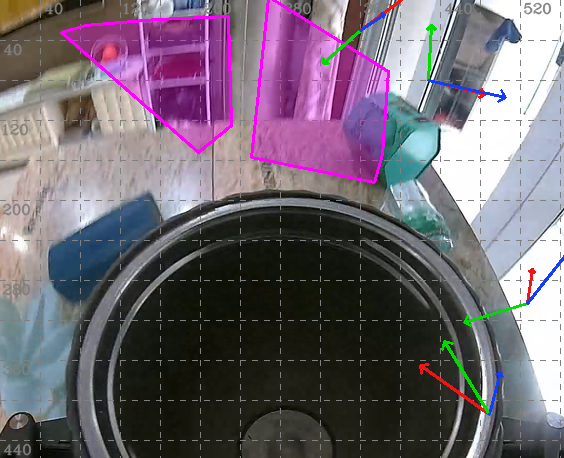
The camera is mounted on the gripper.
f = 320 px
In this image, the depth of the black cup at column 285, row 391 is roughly 0.11m.
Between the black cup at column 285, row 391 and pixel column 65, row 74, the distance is 1.95m.
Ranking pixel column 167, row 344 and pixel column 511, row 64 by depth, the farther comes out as pixel column 511, row 64.
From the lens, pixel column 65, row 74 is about 1.32m away.
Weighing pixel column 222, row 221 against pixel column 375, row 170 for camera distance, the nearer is pixel column 222, row 221.
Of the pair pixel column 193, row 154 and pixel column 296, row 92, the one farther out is pixel column 296, row 92.
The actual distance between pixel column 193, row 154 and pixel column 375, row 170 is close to 0.25m.
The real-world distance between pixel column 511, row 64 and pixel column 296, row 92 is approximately 1.39m.
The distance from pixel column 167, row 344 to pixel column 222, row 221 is 0.04m.
